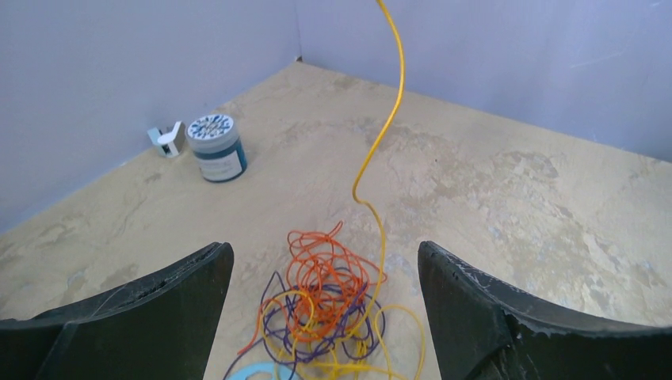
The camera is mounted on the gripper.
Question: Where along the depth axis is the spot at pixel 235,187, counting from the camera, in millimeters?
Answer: 455

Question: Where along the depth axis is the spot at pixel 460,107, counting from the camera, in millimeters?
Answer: 581

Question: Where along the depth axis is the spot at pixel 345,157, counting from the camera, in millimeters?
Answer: 494

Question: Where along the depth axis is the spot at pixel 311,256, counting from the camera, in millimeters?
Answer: 369

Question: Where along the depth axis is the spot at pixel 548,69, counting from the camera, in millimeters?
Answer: 505

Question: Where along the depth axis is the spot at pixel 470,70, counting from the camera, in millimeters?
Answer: 572

